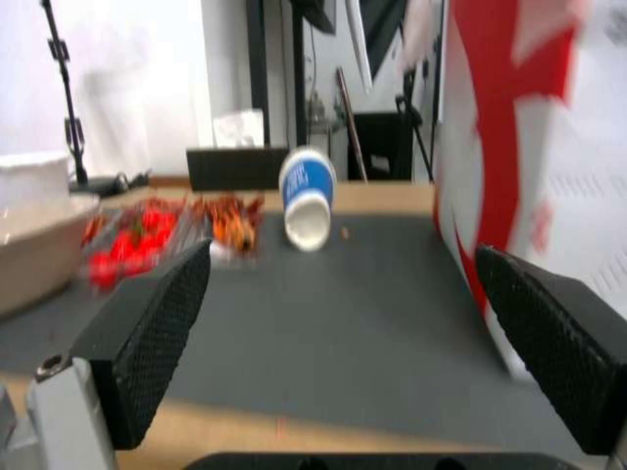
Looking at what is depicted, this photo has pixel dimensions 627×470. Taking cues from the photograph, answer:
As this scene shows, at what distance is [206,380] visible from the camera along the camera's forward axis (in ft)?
0.720

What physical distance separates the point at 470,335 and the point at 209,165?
63.1cm

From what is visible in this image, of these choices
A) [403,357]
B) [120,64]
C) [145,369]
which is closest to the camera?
[145,369]

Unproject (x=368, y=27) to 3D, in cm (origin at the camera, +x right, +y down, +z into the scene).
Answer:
(20.7, -59.4, 120.6)

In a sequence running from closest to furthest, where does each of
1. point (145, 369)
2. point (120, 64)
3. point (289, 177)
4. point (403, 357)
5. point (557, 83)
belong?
point (145, 369) < point (557, 83) < point (403, 357) < point (289, 177) < point (120, 64)

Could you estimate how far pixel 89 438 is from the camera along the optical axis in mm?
60

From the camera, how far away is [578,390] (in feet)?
0.244

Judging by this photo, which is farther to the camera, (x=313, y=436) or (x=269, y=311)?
(x=269, y=311)

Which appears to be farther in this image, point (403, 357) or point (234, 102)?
point (234, 102)

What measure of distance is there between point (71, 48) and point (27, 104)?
20.8cm

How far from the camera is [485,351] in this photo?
0.754 feet

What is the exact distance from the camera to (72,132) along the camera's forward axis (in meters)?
0.770

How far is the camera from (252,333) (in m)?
0.266

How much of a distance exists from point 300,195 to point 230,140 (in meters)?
0.412

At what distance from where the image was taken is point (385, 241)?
0.433 m

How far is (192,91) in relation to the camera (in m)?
0.796

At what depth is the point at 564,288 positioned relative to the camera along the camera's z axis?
0.287 feet

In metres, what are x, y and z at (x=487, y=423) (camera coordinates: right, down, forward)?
(0.099, 0.081, 0.179)

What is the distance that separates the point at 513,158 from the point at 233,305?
24.6 centimetres

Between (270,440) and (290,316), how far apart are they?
0.370 feet

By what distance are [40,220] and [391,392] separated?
0.411 metres

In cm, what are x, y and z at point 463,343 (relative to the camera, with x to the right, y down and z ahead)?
(11.3, 6.2, 24.0)

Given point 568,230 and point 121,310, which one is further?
point 568,230
